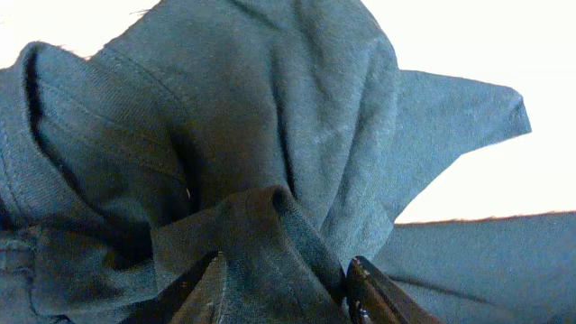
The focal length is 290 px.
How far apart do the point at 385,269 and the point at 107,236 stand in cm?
14.4

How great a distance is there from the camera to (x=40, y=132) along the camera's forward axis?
12.3 cm

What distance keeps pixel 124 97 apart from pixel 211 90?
3.7cm

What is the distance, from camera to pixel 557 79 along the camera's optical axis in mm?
175

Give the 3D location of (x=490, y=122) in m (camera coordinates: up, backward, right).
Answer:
(0.022, -0.162, 0.113)

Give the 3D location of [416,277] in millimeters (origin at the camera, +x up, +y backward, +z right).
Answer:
(-69, -174, 76)

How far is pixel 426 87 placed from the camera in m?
0.155

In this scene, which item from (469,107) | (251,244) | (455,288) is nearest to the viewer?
(251,244)

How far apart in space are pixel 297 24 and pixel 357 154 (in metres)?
0.065

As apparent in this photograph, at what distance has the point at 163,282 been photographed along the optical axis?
92mm

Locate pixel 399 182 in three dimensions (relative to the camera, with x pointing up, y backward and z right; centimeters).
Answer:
(-1.1, -15.8, 6.0)

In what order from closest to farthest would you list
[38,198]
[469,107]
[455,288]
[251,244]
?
[251,244] → [38,198] → [469,107] → [455,288]

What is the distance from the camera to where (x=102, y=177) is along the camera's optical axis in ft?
0.420

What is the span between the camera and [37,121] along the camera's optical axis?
123 mm

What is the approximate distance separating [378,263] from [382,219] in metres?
0.031

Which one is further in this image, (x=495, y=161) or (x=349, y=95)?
(x=495, y=161)

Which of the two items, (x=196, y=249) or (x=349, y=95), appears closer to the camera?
(x=196, y=249)

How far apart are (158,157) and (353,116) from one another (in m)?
0.089

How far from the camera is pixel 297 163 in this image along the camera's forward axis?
126 mm

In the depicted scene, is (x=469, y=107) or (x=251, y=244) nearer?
(x=251, y=244)

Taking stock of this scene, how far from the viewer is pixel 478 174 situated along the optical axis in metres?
0.175

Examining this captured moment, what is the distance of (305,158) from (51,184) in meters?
0.108

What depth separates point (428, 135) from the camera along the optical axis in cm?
15.6
